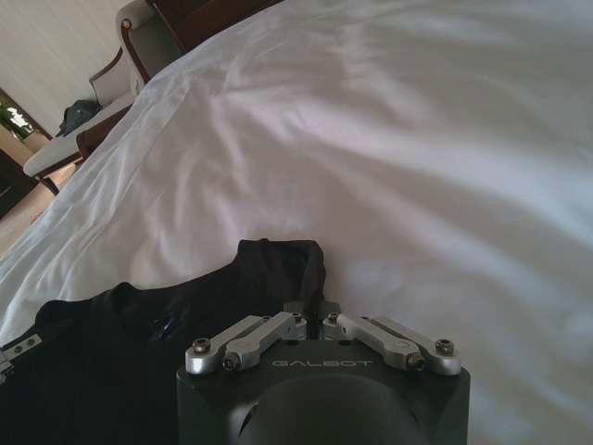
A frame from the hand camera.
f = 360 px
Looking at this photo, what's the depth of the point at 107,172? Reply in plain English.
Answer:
The point at 107,172 sits about 74 centimeters away.
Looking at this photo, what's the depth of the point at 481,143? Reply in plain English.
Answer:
The point at 481,143 sits about 26 centimeters away.
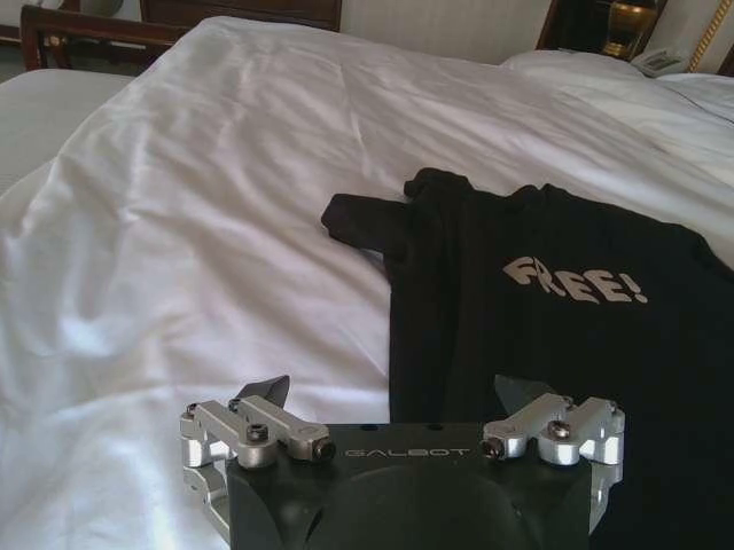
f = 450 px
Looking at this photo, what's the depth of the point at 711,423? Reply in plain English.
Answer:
The point at 711,423 sits about 33 centimeters away.
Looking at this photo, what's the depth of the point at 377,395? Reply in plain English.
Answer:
The point at 377,395 sits about 32 centimeters away.
